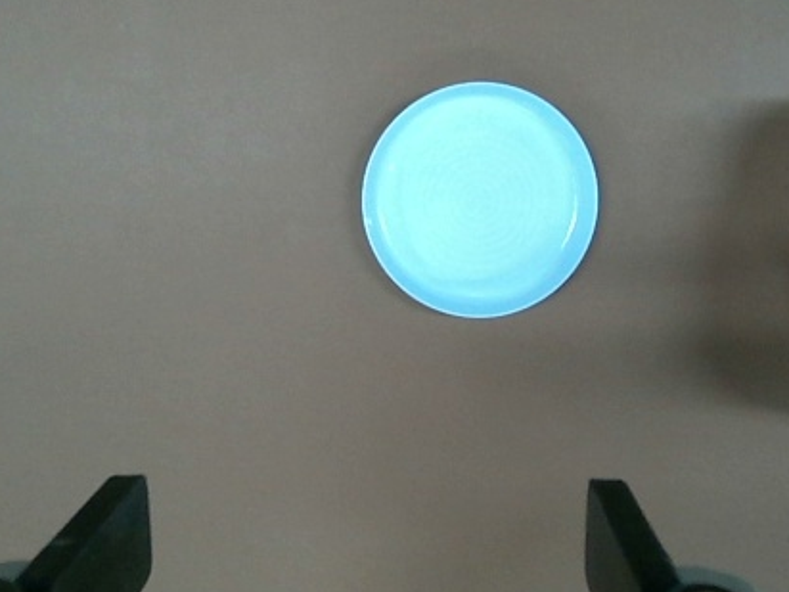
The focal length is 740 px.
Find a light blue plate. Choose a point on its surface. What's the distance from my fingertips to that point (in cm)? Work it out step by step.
Where the fingertips would meet: pixel (367, 520), depth ≈ 16.4 cm
Light blue plate: pixel (481, 188), depth ≈ 59.9 cm
Ahead = object depth - fingertip depth = 59.9 - 16.4 = 43.5 cm
Right of the fingertips ≈ 6.5 cm
Down from the fingertips ≈ -10.4 cm
Total distance = sqrt(ahead^2 + right^2 + down^2) = sqrt(43.5^2 + 6.5^2 + (-10.4)^2) = 45.2 cm
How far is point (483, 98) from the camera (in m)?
0.59
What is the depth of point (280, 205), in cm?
60.6
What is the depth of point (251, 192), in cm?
60.5
